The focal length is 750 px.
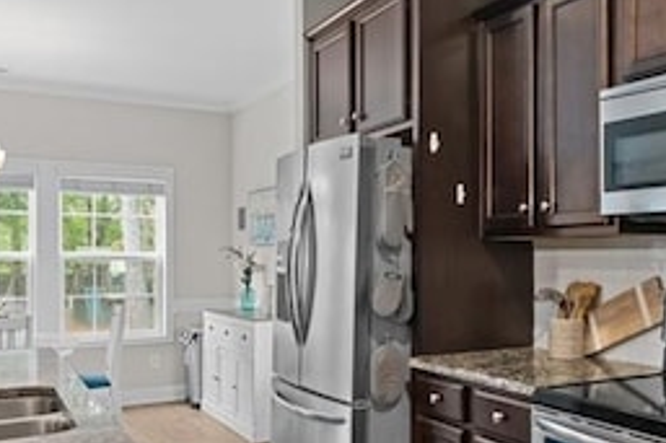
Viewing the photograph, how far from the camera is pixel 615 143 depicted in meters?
2.29

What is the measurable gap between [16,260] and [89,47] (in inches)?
79.1

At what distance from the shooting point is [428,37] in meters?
3.02

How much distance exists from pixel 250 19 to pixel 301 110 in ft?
3.18

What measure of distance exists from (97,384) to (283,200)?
2321 mm

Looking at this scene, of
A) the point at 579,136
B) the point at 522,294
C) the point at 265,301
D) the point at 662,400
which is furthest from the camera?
the point at 265,301

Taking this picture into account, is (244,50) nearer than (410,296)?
No

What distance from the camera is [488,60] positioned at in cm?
304

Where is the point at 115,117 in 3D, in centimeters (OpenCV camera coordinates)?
(-178, -87, 671)

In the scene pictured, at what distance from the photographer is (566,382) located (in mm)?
2316

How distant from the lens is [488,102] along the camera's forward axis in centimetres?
303

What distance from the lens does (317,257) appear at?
316 cm

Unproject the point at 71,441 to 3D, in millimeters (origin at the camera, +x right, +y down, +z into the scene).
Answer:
(-513, 445, 1599)

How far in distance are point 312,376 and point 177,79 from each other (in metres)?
3.63

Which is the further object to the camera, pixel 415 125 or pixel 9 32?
pixel 9 32

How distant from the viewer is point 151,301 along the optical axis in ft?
22.5

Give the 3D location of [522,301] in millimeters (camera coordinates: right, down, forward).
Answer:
(832, 350, 3179)

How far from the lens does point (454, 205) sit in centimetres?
304

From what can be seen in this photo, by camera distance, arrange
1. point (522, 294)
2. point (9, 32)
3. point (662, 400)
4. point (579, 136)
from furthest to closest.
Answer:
point (9, 32), point (522, 294), point (579, 136), point (662, 400)

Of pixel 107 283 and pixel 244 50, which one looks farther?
pixel 107 283

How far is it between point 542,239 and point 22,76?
470 cm

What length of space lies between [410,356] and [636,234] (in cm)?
100

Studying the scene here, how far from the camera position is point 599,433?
192 cm
